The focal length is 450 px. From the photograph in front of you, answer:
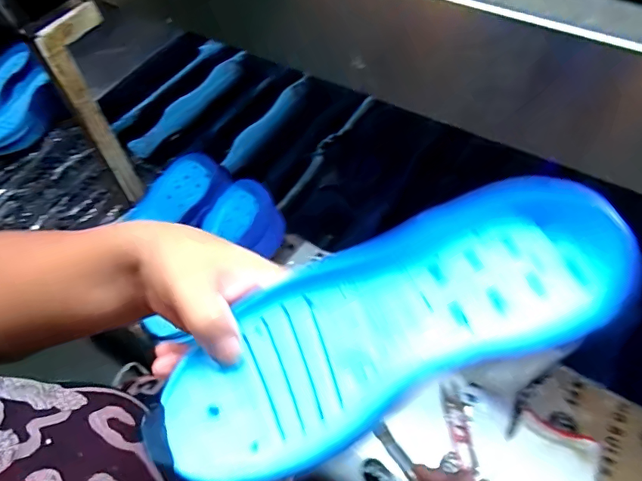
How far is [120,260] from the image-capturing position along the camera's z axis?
11.12 inches

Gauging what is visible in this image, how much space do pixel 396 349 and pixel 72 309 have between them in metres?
0.225

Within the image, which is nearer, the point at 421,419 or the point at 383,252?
the point at 383,252

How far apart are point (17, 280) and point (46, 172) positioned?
554 mm

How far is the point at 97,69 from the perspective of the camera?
97.5 cm

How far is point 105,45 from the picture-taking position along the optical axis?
0.928 meters

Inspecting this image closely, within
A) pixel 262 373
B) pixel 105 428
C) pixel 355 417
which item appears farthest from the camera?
pixel 105 428

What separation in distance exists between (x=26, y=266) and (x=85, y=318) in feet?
0.192

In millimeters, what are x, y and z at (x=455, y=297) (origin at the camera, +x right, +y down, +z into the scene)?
(65, 28, 219)

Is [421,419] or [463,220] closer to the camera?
[463,220]

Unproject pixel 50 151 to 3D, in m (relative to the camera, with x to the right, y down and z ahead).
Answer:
(-0.498, -0.163, 0.802)

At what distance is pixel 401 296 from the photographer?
226mm

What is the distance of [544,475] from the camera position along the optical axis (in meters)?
0.503

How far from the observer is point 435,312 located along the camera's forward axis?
0.217 metres

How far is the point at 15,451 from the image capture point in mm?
205

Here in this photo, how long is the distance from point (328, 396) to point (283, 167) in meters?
0.638

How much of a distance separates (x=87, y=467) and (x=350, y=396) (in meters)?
0.142

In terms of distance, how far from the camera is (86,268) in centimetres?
29.4

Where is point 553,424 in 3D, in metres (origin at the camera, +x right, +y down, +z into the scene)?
(0.270, 0.215, 0.536)

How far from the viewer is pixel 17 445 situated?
8.18 inches

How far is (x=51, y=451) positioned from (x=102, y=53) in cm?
93.3

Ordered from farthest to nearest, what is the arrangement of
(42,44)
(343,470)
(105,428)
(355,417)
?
1. (343,470)
2. (42,44)
3. (105,428)
4. (355,417)
